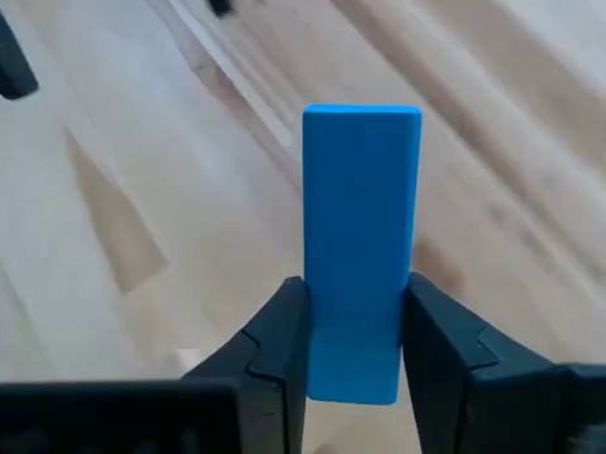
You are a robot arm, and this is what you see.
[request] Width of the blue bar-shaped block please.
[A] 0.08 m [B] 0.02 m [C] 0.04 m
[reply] B
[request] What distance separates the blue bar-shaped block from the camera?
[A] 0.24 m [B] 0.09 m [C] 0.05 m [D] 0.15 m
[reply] B
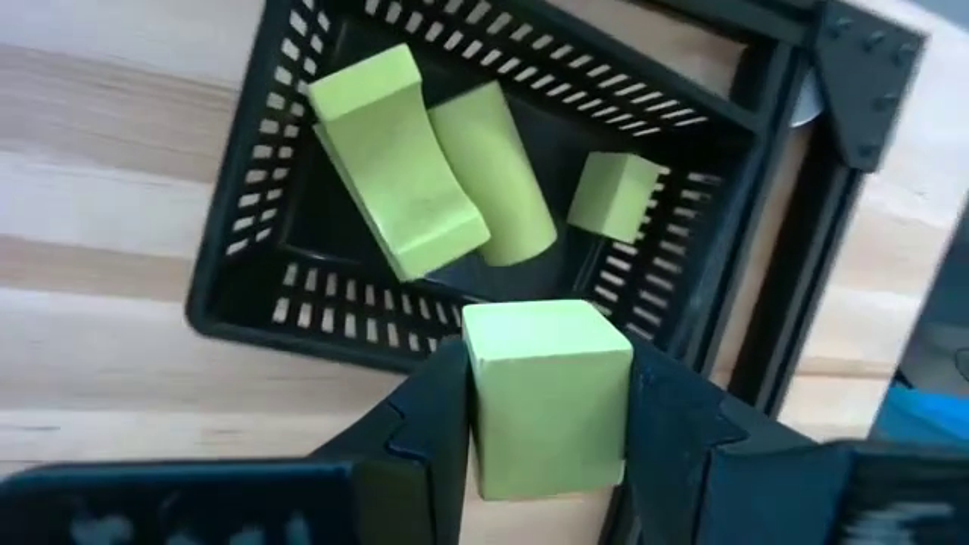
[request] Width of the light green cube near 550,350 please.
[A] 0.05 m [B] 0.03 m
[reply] B
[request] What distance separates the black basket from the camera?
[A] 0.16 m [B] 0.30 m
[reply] A
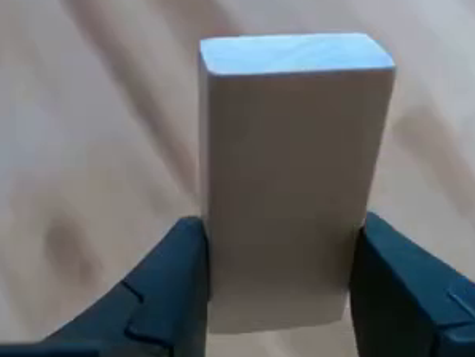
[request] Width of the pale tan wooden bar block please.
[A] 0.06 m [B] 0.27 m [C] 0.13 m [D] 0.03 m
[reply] D
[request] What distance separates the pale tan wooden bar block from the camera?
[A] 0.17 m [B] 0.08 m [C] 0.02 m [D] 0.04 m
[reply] B
